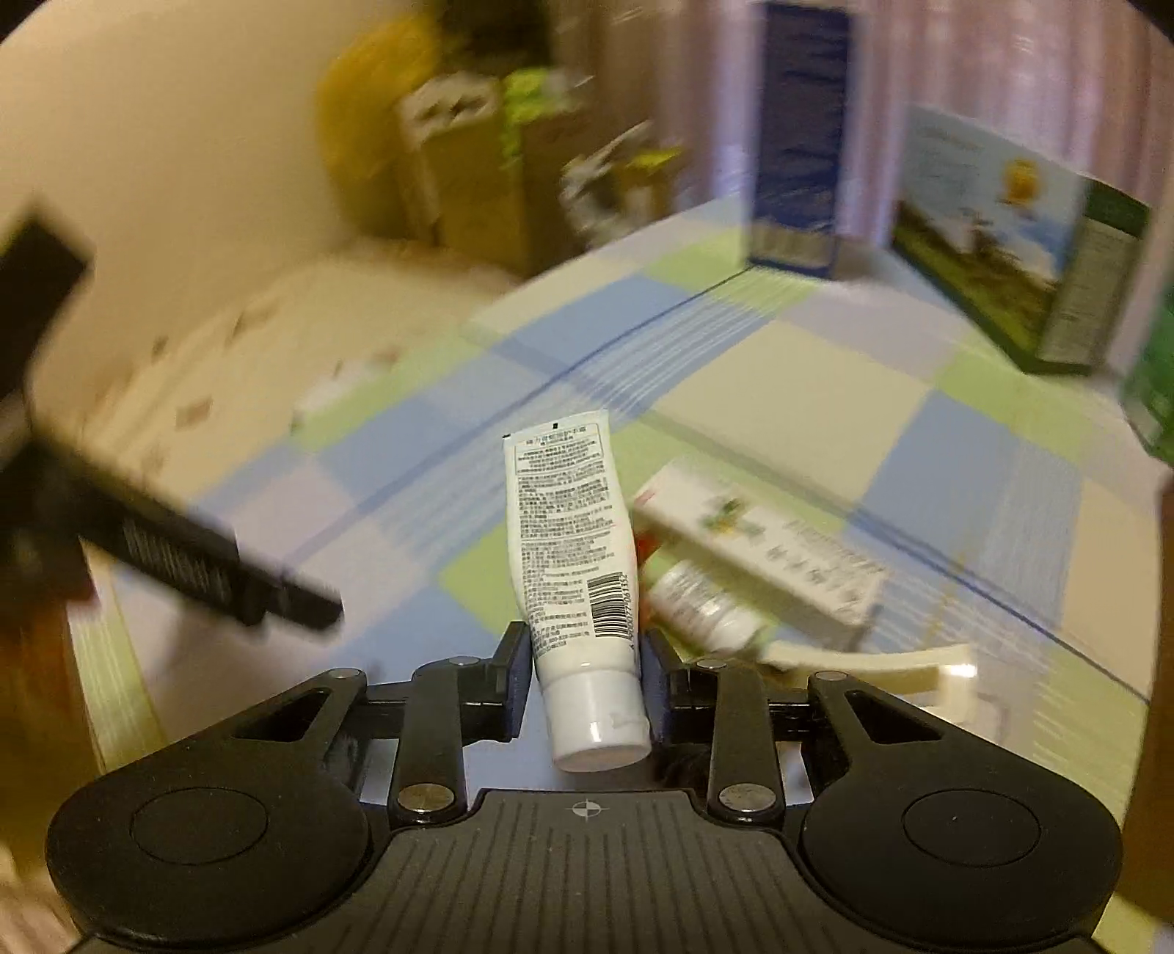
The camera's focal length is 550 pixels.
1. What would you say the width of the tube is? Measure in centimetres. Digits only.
3.4
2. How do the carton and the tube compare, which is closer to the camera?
tube
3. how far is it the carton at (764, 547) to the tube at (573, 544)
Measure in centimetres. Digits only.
10.8
